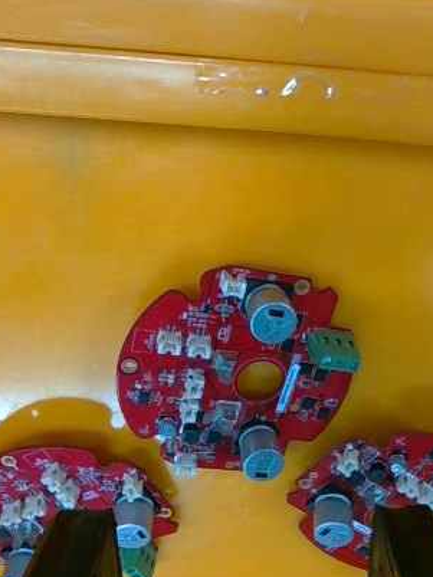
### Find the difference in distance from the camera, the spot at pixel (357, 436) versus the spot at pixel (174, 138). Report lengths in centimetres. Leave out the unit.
5

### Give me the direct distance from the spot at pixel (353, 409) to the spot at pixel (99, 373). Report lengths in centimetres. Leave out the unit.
10

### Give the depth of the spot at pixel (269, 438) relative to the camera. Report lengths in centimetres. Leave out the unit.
22

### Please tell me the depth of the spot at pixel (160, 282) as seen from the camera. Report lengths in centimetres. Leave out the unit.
21

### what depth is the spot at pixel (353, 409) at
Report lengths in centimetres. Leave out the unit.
23

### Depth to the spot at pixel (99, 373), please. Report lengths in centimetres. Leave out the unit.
23

